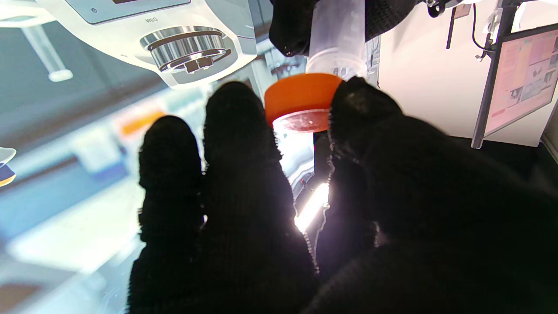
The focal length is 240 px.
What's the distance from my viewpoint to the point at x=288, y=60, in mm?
1243 mm
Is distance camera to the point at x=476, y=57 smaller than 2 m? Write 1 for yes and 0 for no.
0
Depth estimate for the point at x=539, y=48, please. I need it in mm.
720 mm
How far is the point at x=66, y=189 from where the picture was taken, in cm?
48.4 cm
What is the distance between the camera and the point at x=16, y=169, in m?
0.422 m
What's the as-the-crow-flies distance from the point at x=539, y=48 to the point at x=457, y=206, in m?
1.083 m
